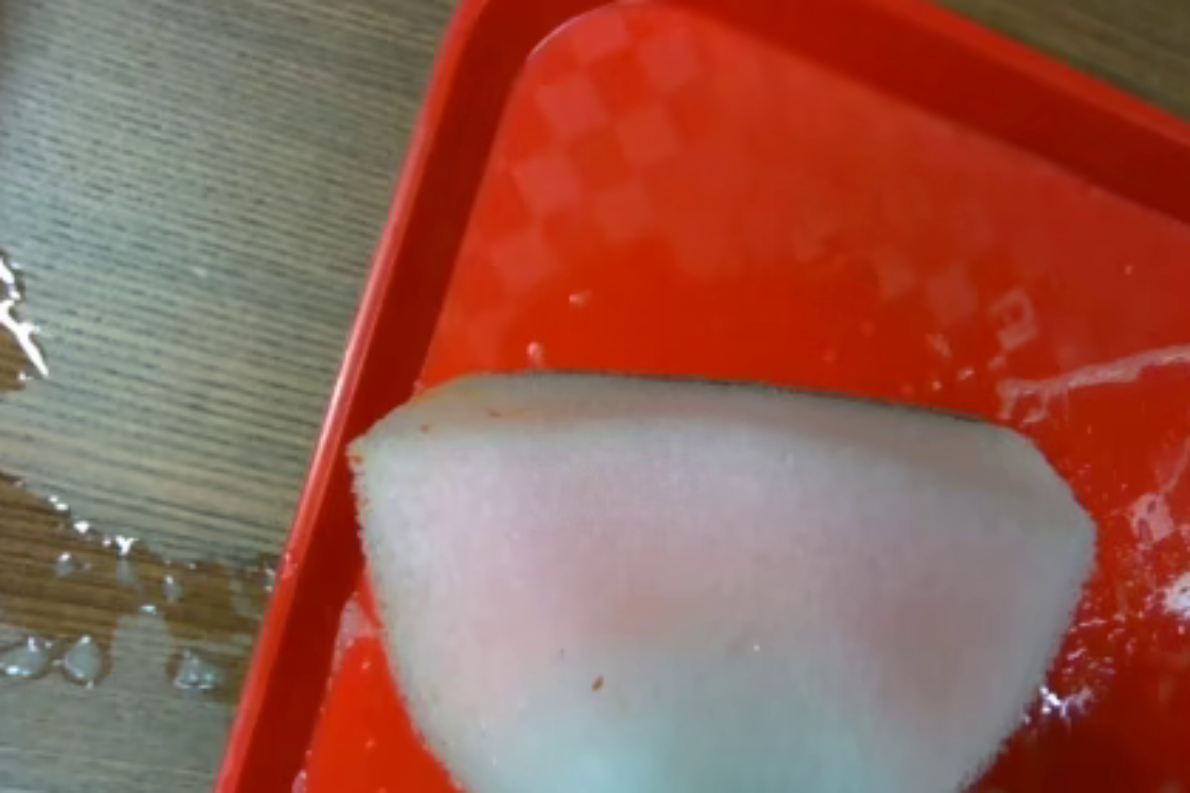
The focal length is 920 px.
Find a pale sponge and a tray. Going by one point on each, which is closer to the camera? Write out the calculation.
Pale sponge: pixel (726, 584), depth ≈ 7.5 cm
Tray: pixel (797, 191), depth ≈ 21.1 cm
Depths: 7.5 < 21.1
Closer: pale sponge
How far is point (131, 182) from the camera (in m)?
0.184
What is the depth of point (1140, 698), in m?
0.239
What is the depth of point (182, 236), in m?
0.187
